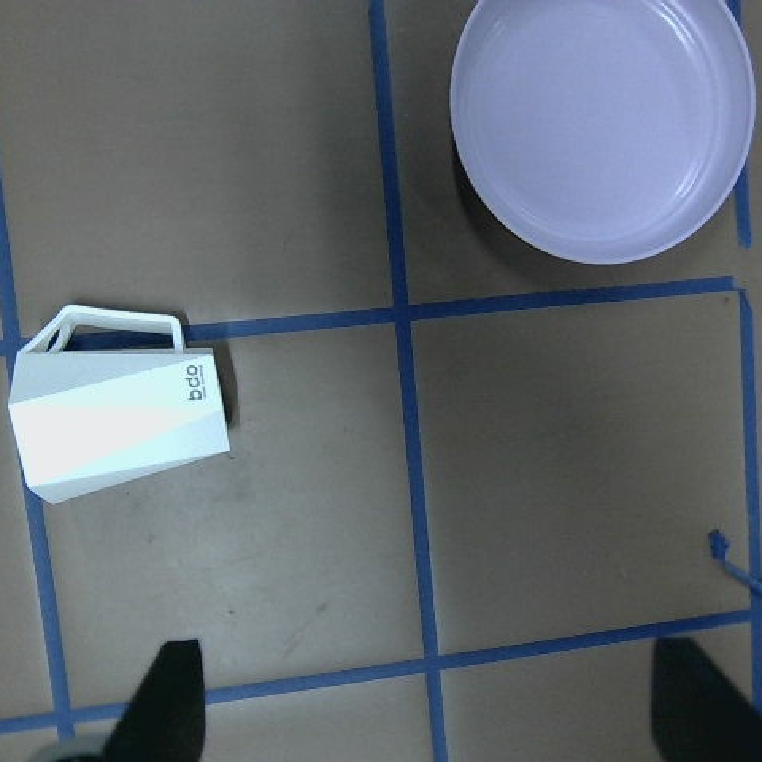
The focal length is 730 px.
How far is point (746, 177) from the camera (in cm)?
50.4
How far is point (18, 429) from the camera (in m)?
0.372
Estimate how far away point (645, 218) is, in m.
0.489
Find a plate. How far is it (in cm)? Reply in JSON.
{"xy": [604, 111], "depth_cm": 48.0}
